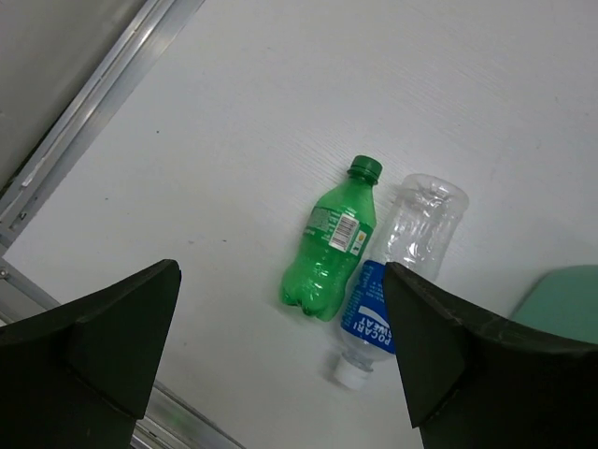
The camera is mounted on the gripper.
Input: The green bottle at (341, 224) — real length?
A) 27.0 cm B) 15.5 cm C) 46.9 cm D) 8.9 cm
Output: B
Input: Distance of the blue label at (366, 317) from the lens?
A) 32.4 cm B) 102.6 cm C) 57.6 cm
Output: A
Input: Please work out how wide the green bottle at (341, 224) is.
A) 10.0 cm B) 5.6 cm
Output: B
